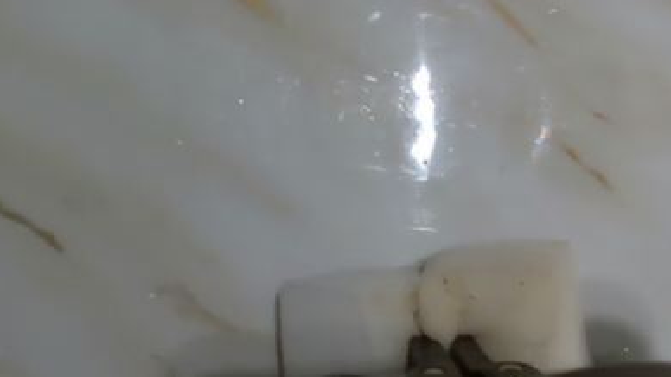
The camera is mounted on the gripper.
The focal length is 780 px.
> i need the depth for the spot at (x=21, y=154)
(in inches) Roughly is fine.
About 9 inches
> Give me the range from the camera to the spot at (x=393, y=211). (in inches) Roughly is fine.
About 9 inches
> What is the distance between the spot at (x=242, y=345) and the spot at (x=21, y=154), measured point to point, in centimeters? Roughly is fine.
About 9 centimeters
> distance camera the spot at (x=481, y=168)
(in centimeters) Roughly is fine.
About 23 centimeters
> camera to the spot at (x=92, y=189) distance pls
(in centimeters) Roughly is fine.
About 23 centimeters
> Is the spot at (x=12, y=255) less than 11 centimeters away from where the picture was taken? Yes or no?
No
